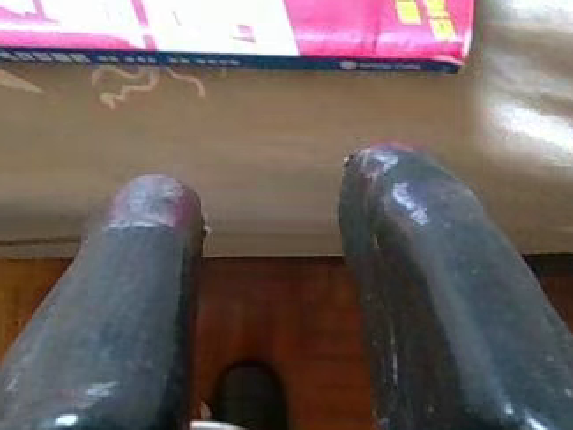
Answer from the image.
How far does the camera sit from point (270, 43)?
about 0.234 meters
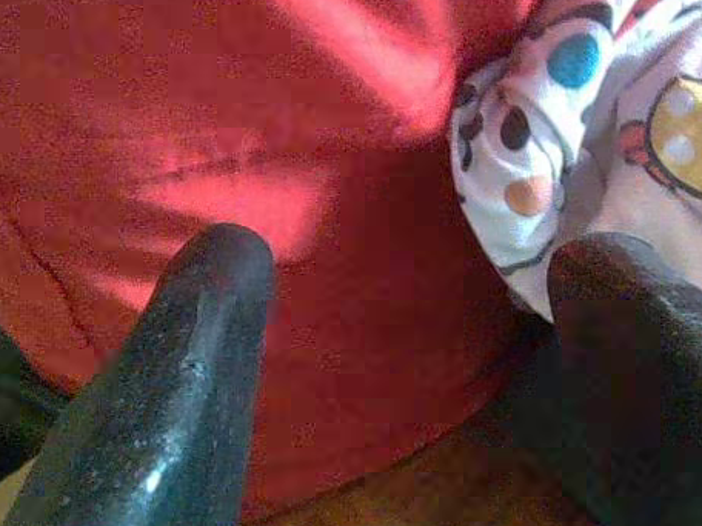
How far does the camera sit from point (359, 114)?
about 0.268 meters
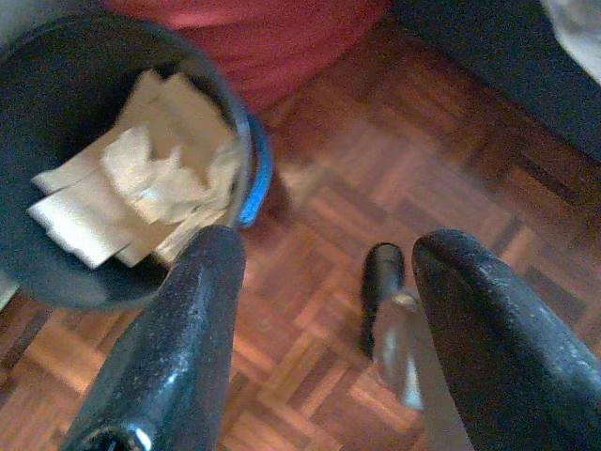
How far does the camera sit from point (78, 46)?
about 0.415 meters
